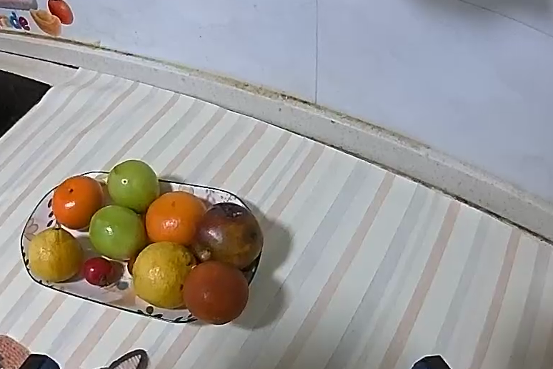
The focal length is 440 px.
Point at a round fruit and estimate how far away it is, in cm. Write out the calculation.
Position in the image: (163, 267)
Endpoints: (153, 305), (170, 242)
Apparent span = √((170 - 153)² + (305 - 242)²) = 65 px
Real span ≈ 5.8 cm
Distance from the camera = focal length × real span / apparent span = 440 × 5.8 / 65 = 39.3 cm
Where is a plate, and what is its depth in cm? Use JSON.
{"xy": [119, 297], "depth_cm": 42.9}
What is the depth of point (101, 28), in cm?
60.4
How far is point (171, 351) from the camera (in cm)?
40.9
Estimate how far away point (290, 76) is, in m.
0.49
